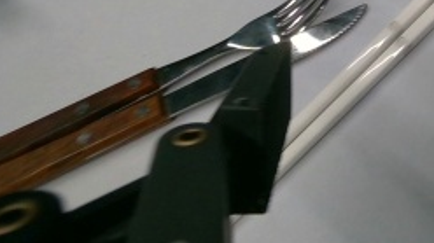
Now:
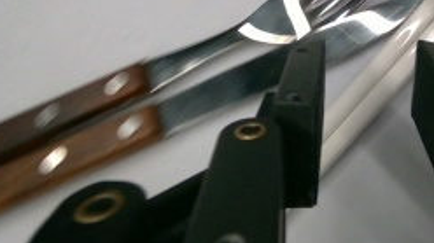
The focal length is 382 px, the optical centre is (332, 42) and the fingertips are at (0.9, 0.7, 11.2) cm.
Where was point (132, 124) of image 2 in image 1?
[141, 112]
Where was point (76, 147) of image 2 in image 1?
[99, 130]
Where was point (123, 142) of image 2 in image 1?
[134, 124]
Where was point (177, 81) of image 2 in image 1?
[179, 82]
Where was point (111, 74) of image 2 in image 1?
[129, 78]
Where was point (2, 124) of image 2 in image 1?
[46, 118]
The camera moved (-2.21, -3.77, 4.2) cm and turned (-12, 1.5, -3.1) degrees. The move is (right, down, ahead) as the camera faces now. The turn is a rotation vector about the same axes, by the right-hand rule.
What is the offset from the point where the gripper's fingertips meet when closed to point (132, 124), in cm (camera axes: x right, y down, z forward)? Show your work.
In image 1: (141, 112)
Lens distortion: small
With the camera's turn undone = (141, 112) rotated by (12, -1.5, 3.1) degrees = (130, 21)
Shift in y = 21 - 124 = -103 px
Pixels from centre = 21 - 42 = -21 px
Depth = (focal length * move down - pixels from centre * move ahead) / shift = (382 * (-3.77) - (-21) * 4.2) / (-103) = (-1440.14 - (-88.2)) / (-103) = -1351.94 / (-103) = 13.1 cm
Right of the camera = (x - centre x) * depth / focal length = (132 - 332) * 13.1 / 382 = -6.9 cm
Down from the camera = (y - centre y) * depth / focal length = (124 - 42) * 13.1 / 382 = 2.8 cm
Offset = (right, down, depth) - fingertips = (-6.9, 2.8, 13.1) - (0.9, 0.7, 11.2) = (-7.8, 2.1, 1.9) cm
Between the fingers? no
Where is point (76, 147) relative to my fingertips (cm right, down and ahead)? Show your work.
In image 1: (99, 130)
Lens distortion: small
With the camera's turn undone = (99, 130) rotated by (12, -1.5, 3.1) degrees = (88, 36)
Shift in y = 36 - 147 = -111 px
Pixels from centre = 36 - 42 = -6 px
Depth = (focal length * move down - pixels from centre * move ahead) / shift = (382 * (-3.77) - (-6) * 4.2) / (-111) = (-1440.14 - (-25.2)) / (-111) = -1414.94 / (-111) = 12.7 cm
Right of the camera = (x - centre x) * depth / focal length = (76 - 332) * 12.7 / 382 = -8.5 cm
Down from the camera = (y - centre y) * depth / focal length = (147 - 42) * 12.7 / 382 = 3.5 cm
Offset = (right, down, depth) - fingertips = (-8.5, 3.5, 12.7) - (0.9, 0.7, 11.2) = (-9.4, 2.8, 1.5) cm
Between the fingers? no
